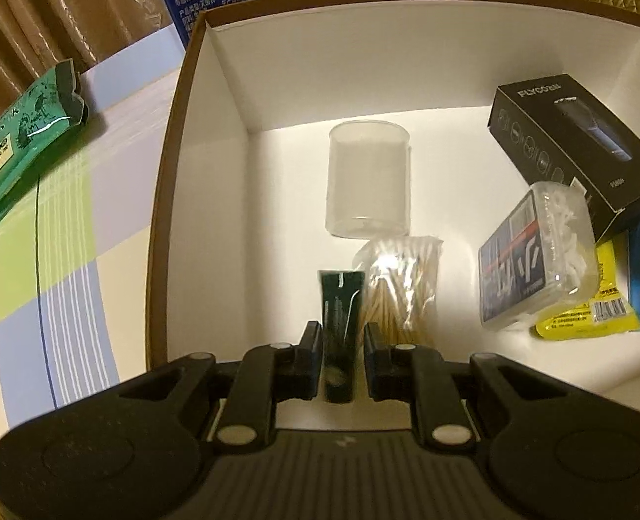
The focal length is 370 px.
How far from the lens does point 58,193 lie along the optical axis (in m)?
0.28

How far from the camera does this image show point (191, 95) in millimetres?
154

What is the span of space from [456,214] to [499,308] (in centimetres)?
7.8

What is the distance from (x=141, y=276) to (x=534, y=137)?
0.28m

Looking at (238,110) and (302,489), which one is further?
(238,110)

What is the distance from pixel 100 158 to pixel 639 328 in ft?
1.47

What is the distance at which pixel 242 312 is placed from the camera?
8.11 inches

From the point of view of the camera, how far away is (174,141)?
0.445ft

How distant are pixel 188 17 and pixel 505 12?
22.0 cm

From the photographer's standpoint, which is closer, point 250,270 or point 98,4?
point 250,270

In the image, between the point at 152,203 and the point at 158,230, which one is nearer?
the point at 158,230

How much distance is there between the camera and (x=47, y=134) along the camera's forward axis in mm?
252

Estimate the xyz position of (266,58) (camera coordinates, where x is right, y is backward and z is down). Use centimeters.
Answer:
(-3.4, -19.8, -12.1)

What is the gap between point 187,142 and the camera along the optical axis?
0.15 meters

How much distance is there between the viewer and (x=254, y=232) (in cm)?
24.1

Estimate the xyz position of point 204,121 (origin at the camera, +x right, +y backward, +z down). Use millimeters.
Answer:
(-59, -170, -69)

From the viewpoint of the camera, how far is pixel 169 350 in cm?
11.0

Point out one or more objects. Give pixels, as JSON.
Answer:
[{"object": "clear cup", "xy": [368, 178]}, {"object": "dark green tube", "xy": [341, 316]}]
